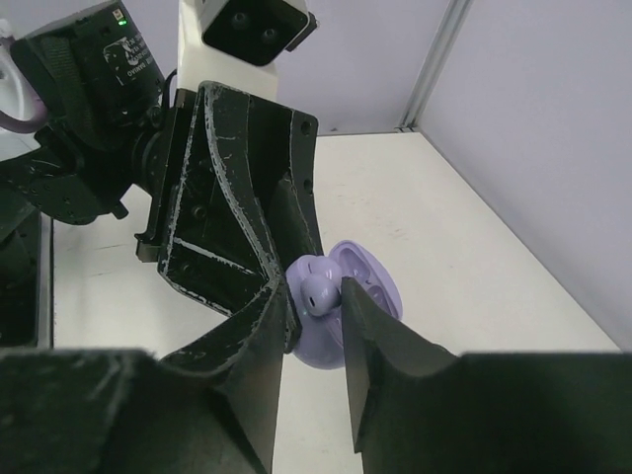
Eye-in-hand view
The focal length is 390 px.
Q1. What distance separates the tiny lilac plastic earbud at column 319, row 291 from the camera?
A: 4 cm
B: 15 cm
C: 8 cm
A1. B

